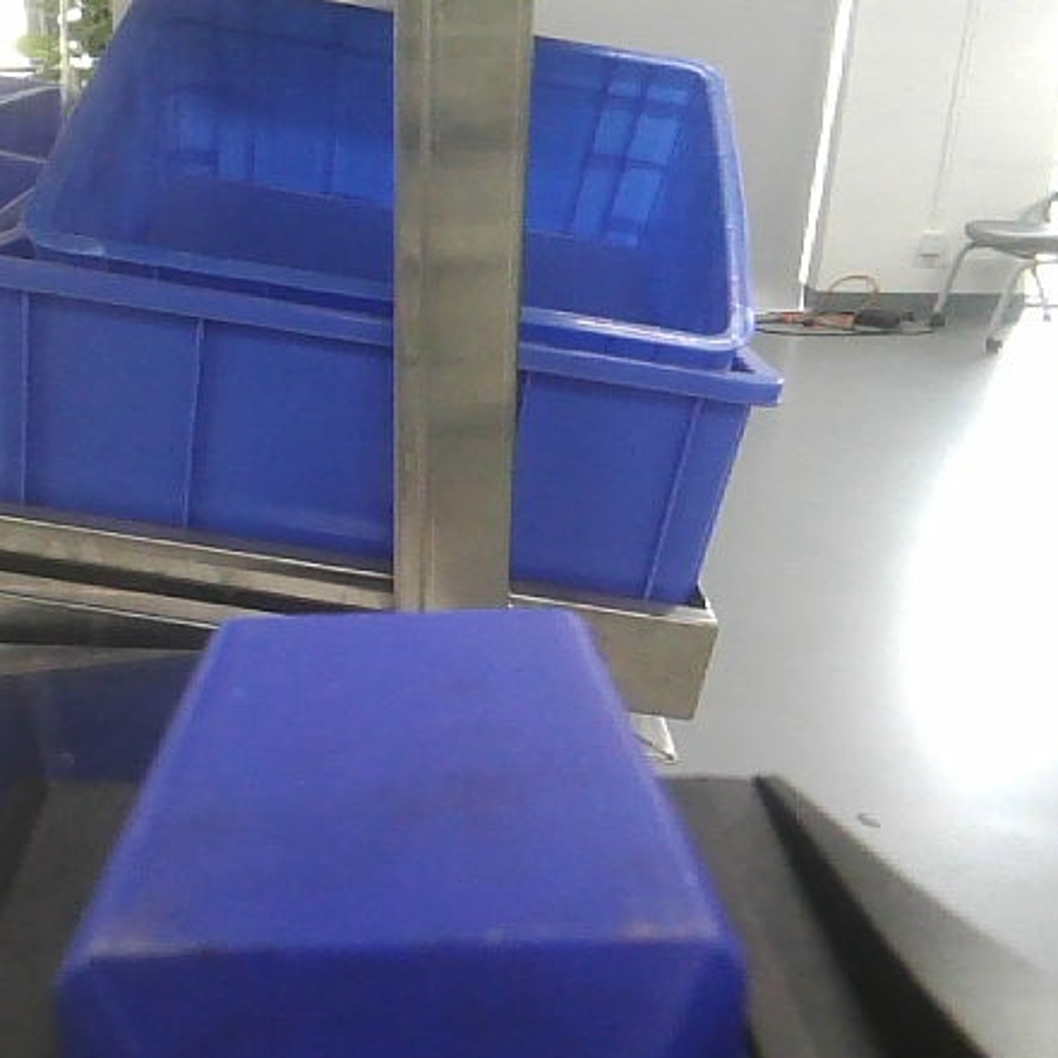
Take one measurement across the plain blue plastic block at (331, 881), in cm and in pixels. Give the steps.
Real size ≈ 3.9 cm
Opposite edges: (101, 881), (708, 881)
Size in the image = 708 − 101 = 607 px
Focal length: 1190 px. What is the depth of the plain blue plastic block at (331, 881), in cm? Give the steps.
Depth = focal length × real size / size in the image = 1190 × 3.9 / 607 = 7.6 cm
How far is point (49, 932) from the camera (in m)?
0.09
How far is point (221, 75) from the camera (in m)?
0.98
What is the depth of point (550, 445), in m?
0.71
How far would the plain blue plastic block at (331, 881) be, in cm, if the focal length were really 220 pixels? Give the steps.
Depth = focal length × real size / size in the image = 220 × 3.9 / 607 = 1.4 cm
